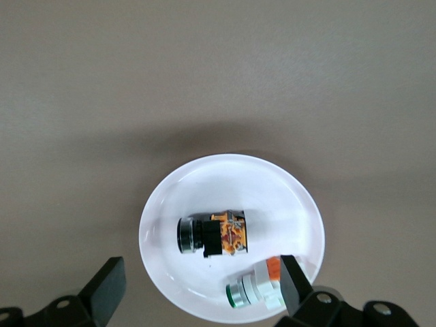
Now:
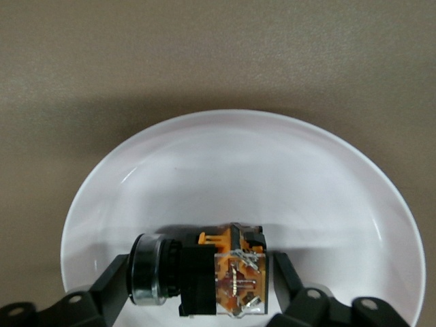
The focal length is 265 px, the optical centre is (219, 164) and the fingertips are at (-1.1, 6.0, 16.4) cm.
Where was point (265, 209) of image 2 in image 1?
[244, 201]
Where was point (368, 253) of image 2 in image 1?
[299, 222]
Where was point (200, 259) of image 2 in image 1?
[212, 226]
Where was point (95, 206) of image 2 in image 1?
[155, 205]
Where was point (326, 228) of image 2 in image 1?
[277, 209]
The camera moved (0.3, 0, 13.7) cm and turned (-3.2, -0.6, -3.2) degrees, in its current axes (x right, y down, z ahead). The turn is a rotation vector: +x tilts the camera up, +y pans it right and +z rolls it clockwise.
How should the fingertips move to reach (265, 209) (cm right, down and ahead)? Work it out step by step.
Same point in image 1: (244, 201)
Lens distortion: small
Without the rotation = (244, 201) rotated by (3.2, 0.6, 3.2) degrees = (245, 187)
Disparity in y = 187 - 209 = -22 px
Pixels from centre = 187 - 164 = 23 px
Depth = (focal length · move down - pixels from centre · move ahead) / disparity = (265 · 0 - 23 · 13.7) / (-22) = (0 - 315.1) / (-22) = -315.1 / (-22) = 14.3 cm
Right of the camera = (x - centre x) · depth / focal length = (265 - 219) · 14.3 / 265 = 2.5 cm
Down from the camera = (y - centre y) · depth / focal length = (209 - 164) · 14.3 / 265 = 2.4 cm
From the fingertips = (right, down, depth) - fingertips = (2.5, 2.4, 14.3) - (-1.1, 6.0, 16.4) = (3.6, -3.6, -2.1) cm
If I closed now, would that point be between the fingertips? no
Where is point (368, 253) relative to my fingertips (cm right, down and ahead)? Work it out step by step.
Same point in image 1: (299, 222)
Lens distortion: small
Without the rotation = (299, 222) rotated by (3.2, 0.6, 3.2) degrees = (298, 211)
Disparity in x = 298 - 368 = -70 px
Pixels from centre = 298 - 219 = 79 px
Depth = (focal length · move right - pixels from centre · move ahead) / disparity = (265 · 0.3 - 79 · 13.7) / (-70) = (79.5 - 1082.3) / (-70) = -1002.8 / (-70) = 14.3 cm
Right of the camera = (x - centre x) · depth / focal length = (368 - 219) · 14.3 / 265 = 8.0 cm
Down from the camera = (y - centre y) · depth / focal length = (253 - 164) · 14.3 / 265 = 4.8 cm
From the fingertips = (right, down, depth) - fingertips = (8.0, 4.8, 14.3) - (-1.1, 6.0, 16.4) = (9.1, -1.2, -2.1) cm
If I closed now, would that point be between the fingertips? no
